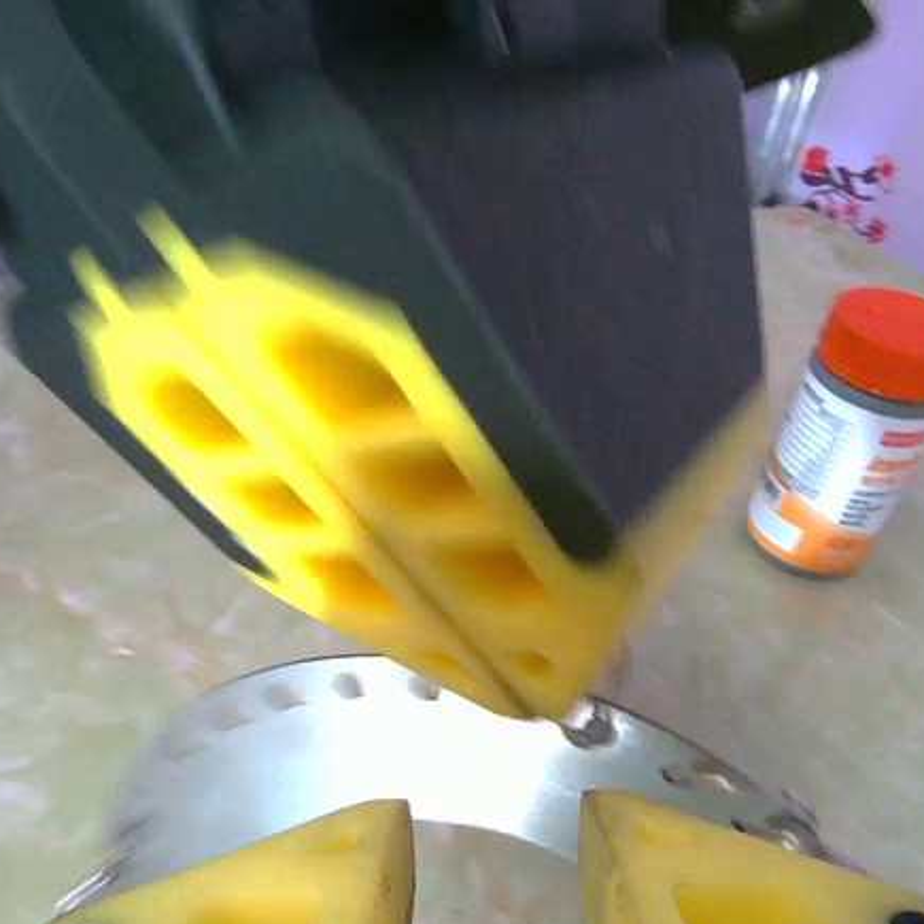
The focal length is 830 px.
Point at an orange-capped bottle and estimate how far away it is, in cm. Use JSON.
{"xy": [893, 355], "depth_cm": 28.0}
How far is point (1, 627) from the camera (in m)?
0.285
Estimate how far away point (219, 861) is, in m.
0.075
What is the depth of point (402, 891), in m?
0.084
